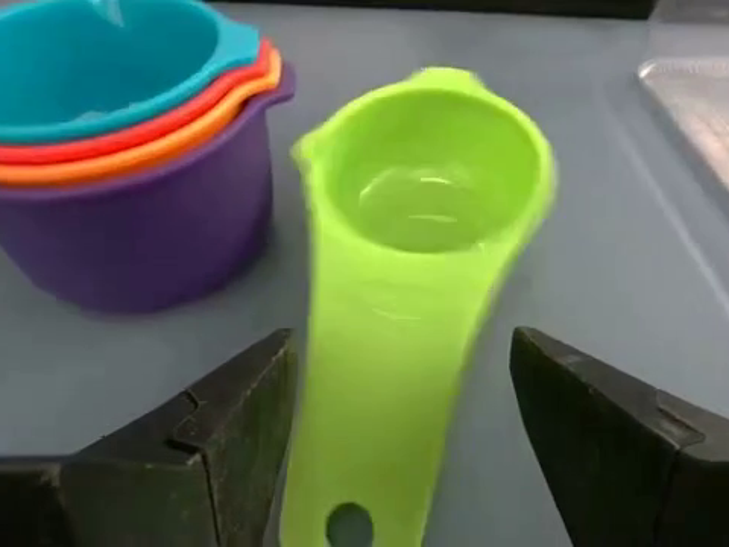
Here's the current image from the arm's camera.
Q1. What's the distance to the green measuring cup at <427, 181> from the camera position?
A1. About 6.4 in.

Q2. Judging by depth only, is pixel <160, 246> nearer to the viewer than pixel <492, 319>? Write 1 for yes and 0 for no.
A2. 1

Q3. Where along the depth axis is pixel <419, 458>, counting from the camera?
A3. 4.2 in, roughly.

Q4. Say how far pixel <201, 88> is from the green measuring cup at <427, 181>.
A4. It's about 3.1 in.

Q5. Find the distance between pixel <418, 357> and the camera.
A5. It's roughly 4.5 in from the lens.

Q6. Is pixel <508, 342> more than 13 in from where the picture was taken? Write 1 for yes and 0 for no.
A6. 0

Q7. Depth reading at pixel <12, 211>?
A7. The depth is 4.1 in.

